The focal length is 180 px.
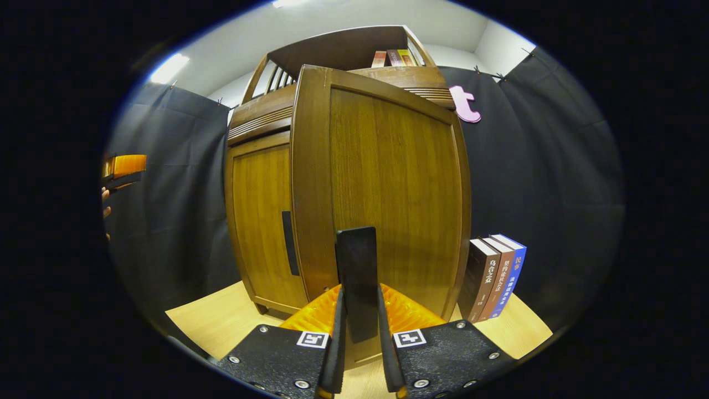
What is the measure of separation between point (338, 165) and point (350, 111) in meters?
0.076

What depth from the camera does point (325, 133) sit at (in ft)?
0.524

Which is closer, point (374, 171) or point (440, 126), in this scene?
point (374, 171)

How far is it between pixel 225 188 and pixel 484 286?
739 millimetres

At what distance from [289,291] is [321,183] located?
388 mm

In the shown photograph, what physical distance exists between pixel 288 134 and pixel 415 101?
272mm

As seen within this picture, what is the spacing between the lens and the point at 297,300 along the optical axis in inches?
15.20

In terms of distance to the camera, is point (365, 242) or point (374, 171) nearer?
point (365, 242)

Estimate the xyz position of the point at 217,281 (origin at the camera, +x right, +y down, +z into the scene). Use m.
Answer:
(-0.893, 0.570, 0.774)

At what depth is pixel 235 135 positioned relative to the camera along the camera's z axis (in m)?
0.371

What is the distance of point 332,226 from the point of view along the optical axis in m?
0.166

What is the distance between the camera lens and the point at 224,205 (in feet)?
3.002

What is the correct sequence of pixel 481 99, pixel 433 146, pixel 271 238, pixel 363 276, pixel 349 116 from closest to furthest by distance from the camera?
pixel 363 276 < pixel 349 116 < pixel 433 146 < pixel 271 238 < pixel 481 99

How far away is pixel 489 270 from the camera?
0.311 metres

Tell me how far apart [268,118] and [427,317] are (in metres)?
0.488

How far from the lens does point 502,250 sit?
12.20 inches

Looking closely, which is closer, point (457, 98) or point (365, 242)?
point (365, 242)

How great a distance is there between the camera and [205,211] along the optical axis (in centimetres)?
81.3

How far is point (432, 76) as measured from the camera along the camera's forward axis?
26.5cm

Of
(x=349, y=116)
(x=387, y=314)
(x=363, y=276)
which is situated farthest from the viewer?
(x=349, y=116)

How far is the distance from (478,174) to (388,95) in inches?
30.45

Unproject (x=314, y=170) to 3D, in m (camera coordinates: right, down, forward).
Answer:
(-0.038, -0.034, 0.156)

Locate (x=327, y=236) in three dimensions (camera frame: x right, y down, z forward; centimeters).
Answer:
(-2.8, 3.6, 16.3)
